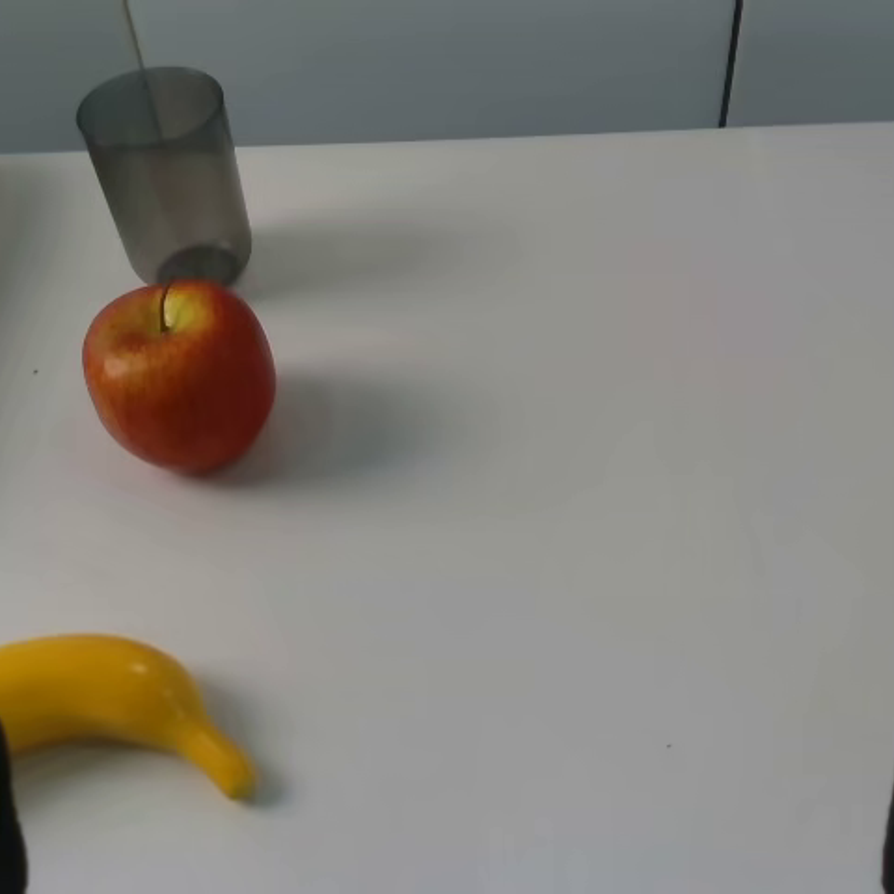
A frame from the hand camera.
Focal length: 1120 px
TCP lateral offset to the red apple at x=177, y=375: 9.6 centimeters left
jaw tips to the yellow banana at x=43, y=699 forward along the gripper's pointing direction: 22.3 centimeters
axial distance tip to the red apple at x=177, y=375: 32.5 centimeters
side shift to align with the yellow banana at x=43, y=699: 12.8 centimeters left
